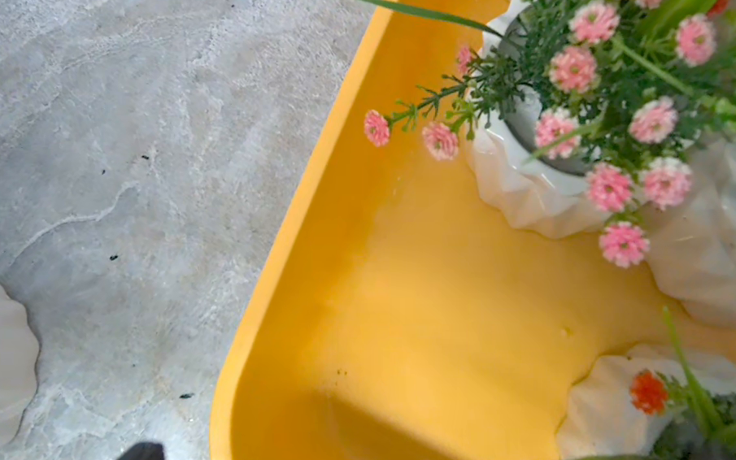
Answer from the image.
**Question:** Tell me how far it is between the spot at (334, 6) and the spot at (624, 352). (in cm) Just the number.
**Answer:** 23.6

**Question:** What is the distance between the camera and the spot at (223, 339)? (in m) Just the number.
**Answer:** 0.298

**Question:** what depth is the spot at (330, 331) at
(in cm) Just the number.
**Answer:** 28.6

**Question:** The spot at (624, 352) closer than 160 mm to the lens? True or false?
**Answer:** false

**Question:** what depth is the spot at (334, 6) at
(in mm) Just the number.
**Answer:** 313

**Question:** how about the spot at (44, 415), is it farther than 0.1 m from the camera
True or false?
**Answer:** true

